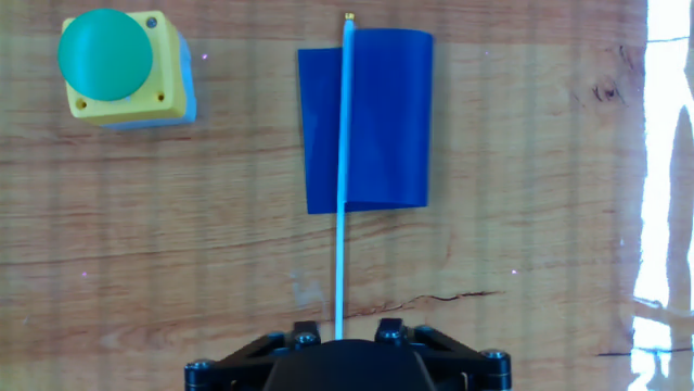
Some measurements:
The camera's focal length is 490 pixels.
Looking at this photo, what's the depth of point (356, 19)? Give it in inches. No need to be exact.
=> 16 inches
Looking at this photo, what's the depth of point (216, 153)? Give it in inches. No need to be exact.
=> 16 inches
Looking at this photo, what's the depth of point (592, 304)? Give it in inches. No need to be exact.
=> 17 inches
Looking at this photo, what's the depth of point (131, 191)? Give it in inches. No need to be exact.
=> 16 inches
